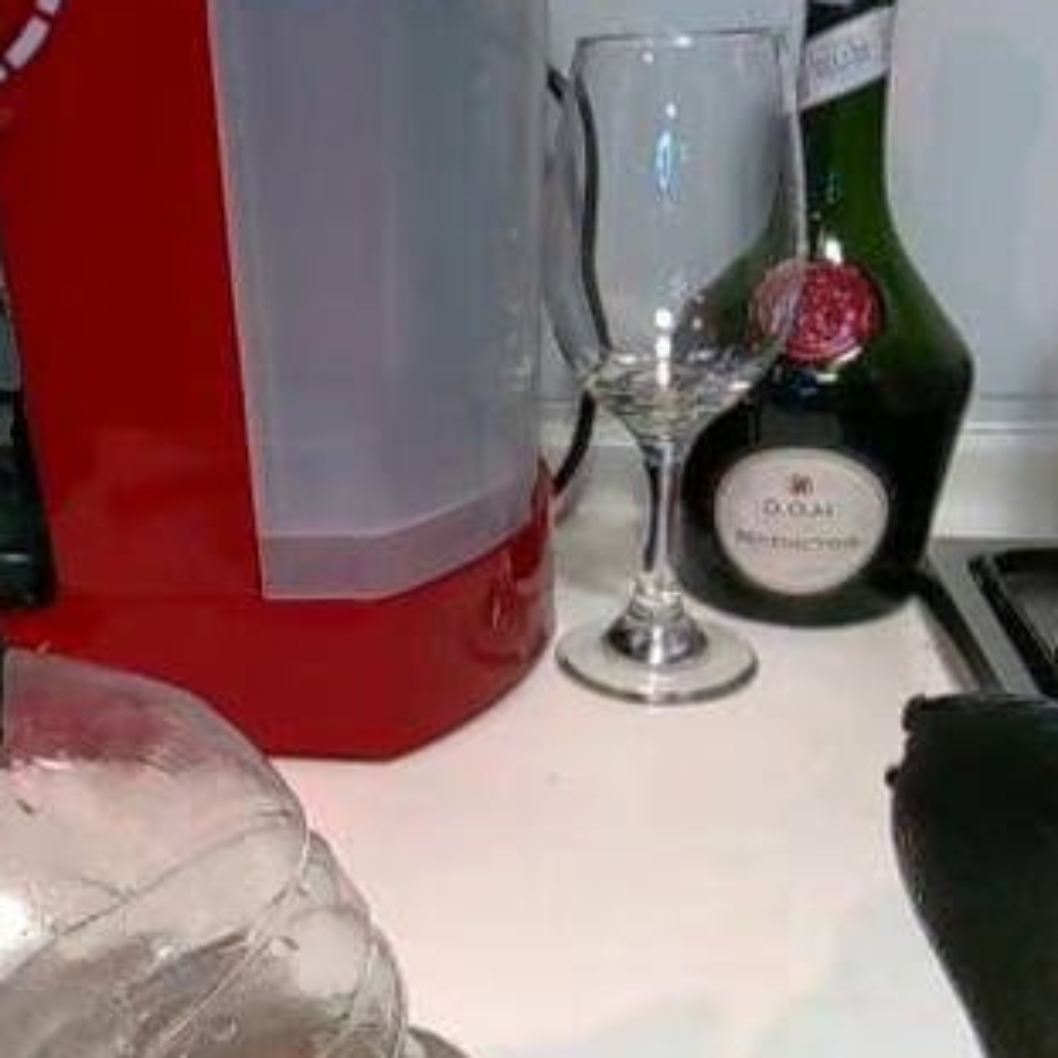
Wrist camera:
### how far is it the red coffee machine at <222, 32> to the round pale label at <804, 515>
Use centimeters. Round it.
24

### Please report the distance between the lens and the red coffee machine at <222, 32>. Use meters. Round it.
0.34

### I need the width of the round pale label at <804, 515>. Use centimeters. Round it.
5

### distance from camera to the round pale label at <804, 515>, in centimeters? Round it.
45

